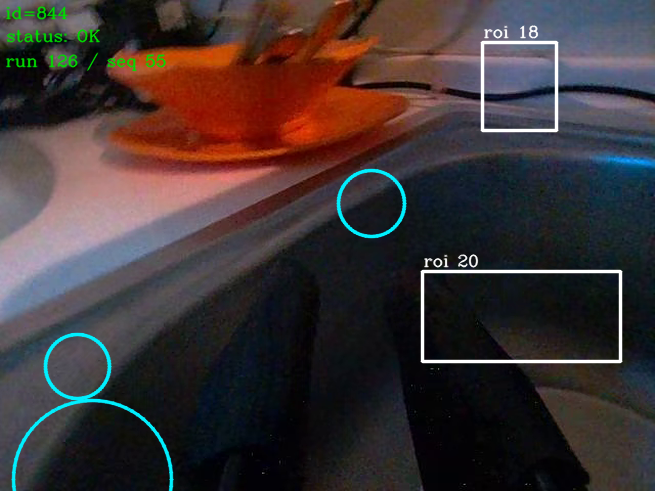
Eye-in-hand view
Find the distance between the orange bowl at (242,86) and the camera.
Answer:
10 inches
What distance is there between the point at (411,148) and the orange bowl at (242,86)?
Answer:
5 inches
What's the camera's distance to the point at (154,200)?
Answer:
10 inches
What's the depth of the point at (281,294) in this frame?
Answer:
3 inches
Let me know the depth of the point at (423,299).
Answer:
3 inches
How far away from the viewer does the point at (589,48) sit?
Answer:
13 inches
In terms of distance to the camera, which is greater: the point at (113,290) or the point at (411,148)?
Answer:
the point at (411,148)
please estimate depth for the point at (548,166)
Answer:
11 inches
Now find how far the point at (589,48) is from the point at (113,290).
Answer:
15 inches
